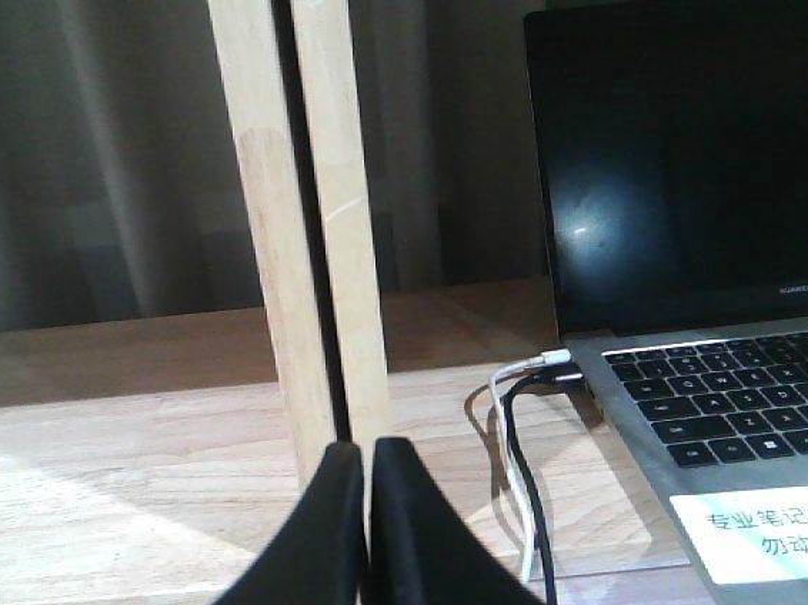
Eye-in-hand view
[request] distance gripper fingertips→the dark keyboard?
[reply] 13.2 inches
